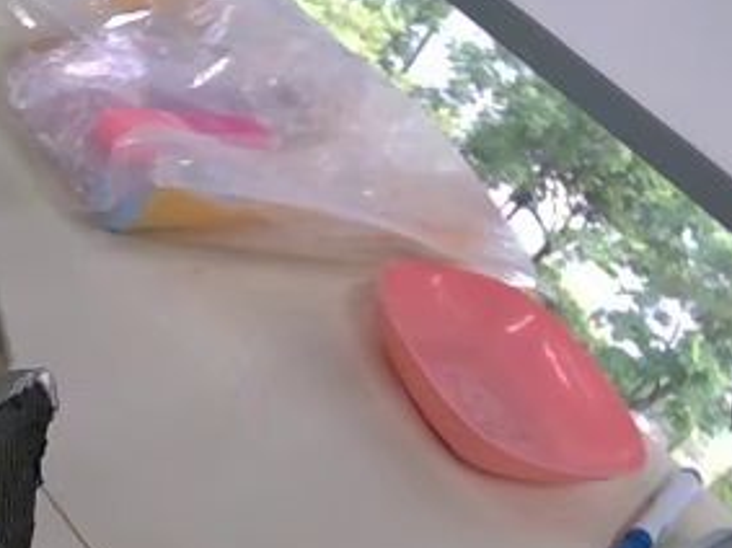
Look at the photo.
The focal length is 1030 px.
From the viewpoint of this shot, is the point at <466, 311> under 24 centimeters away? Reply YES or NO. NO.
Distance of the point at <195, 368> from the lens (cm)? 43.5 centimeters.
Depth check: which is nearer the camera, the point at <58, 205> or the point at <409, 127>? The point at <58, 205>.
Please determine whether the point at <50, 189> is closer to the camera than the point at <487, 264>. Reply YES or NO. YES.
